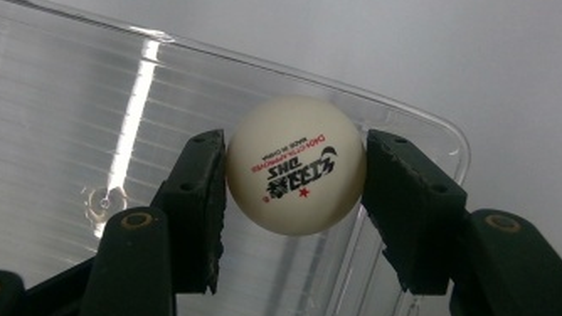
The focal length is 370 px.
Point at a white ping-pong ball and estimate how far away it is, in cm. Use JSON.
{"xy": [295, 148], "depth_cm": 7.9}
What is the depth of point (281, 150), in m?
0.080
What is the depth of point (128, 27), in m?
0.186
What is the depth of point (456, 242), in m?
0.065
